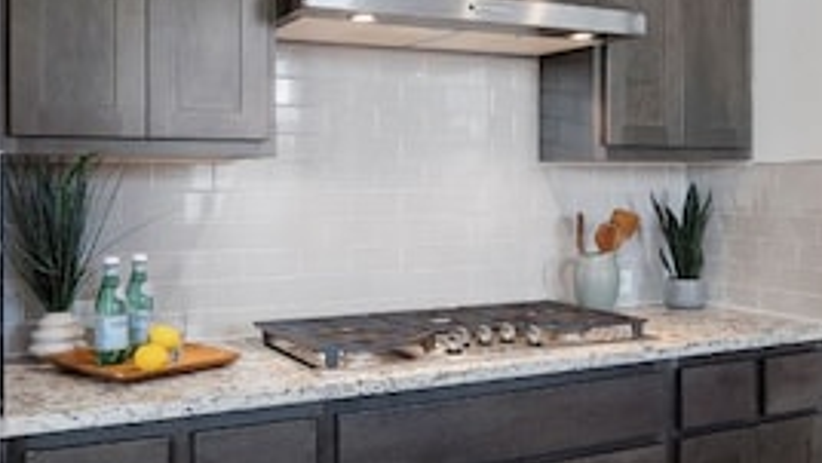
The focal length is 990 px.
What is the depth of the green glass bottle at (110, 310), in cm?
217.0
